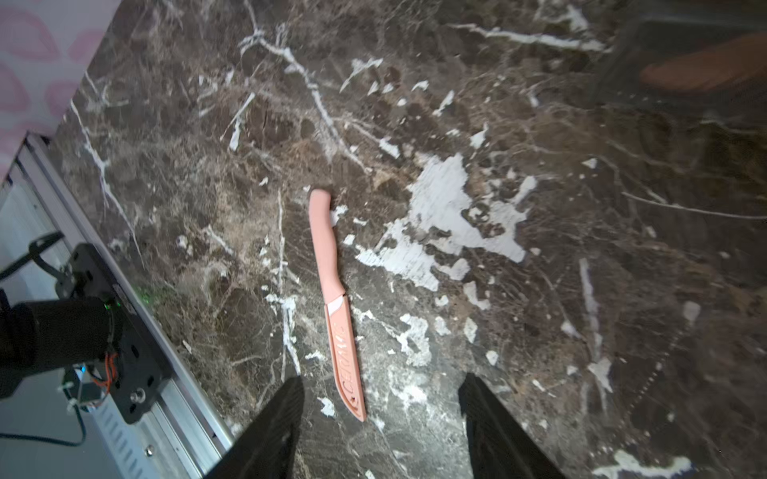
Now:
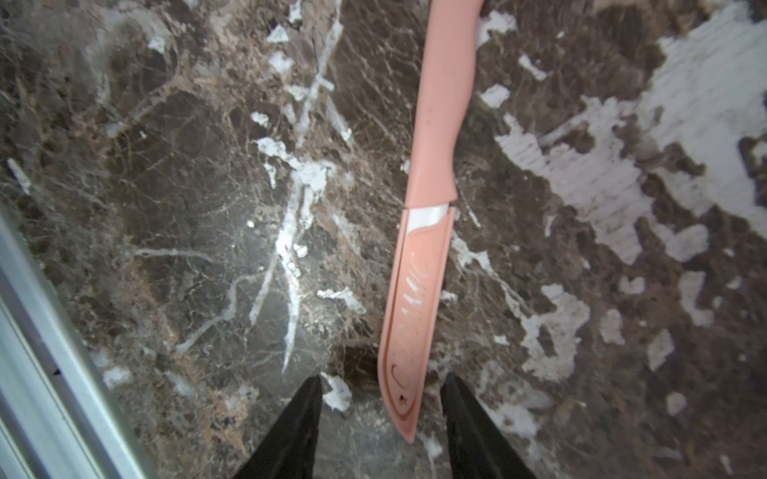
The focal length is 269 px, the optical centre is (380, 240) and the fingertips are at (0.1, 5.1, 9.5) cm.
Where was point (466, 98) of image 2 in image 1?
[334, 246]
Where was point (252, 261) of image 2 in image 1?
[276, 352]
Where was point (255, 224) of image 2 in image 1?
[273, 334]
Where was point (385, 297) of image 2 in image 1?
[330, 348]
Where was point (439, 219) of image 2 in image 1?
[341, 303]
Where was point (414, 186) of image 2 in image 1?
[325, 293]
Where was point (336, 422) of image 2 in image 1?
[331, 422]
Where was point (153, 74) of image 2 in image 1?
[224, 286]
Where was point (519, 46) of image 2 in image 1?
[351, 215]
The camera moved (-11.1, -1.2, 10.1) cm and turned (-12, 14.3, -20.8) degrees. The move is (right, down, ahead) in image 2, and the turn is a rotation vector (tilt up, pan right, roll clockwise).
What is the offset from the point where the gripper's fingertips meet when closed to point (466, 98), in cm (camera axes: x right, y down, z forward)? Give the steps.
In image 1: (334, 246)
Lens distortion: small
With the camera's turn undone = (334, 246) rotated by (12, -14.3, 20.8) degrees = (271, 157)
Parallax in x = 271 - 466 = -195 px
Pixels from centre = 271 - 380 = -109 px
Depth = (focal length * move right - pixels from centre * move ahead) / parallax = (269 * (-11.1) - (-109) * 10.1) / (-195) = (-2985.9 - (-1100.9)) / (-195) = -1885 / (-195) = 9.7 cm
Right of the camera ~ 3.1 cm
Down from the camera ~ -4.8 cm
From the fingertips = (right, down, depth) - fingertips = (3.1, -4.8, 9.7) - (0.1, 5.1, 9.5) = (3.0, -9.9, 0.2) cm
If I closed now, would that point be between the fingertips? no
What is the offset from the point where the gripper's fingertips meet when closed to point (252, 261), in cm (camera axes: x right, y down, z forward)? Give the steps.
In image 1: (276, 352)
Lens distortion: small
With the camera's turn undone = (276, 352) rotated by (12, -14.3, 20.8) degrees = (170, 243)
Parallax in x = 170 - 252 = -82 px
Pixels from centre = 170 - 380 = -210 px
Depth = (focal length * move right - pixels from centre * move ahead) / parallax = (269 * (-11.1) - (-210) * 10.1) / (-82) = (-2985.9 - (-2121)) / (-82) = -864.9 / (-82) = 10.5 cm
Right of the camera = (x - centre x) * depth / focal length = (252 - 380) * 10.5 / 269 = -5.0 cm
Down from the camera = (y - centre y) * depth / focal length = (261 - 240) * 10.5 / 269 = 0.8 cm
From the fingertips = (right, down, depth) - fingertips = (-5.0, 0.8, 10.5) - (0.1, 5.1, 9.5) = (-5.1, -4.3, 1.0) cm
If I closed now, would that point be between the fingertips? no
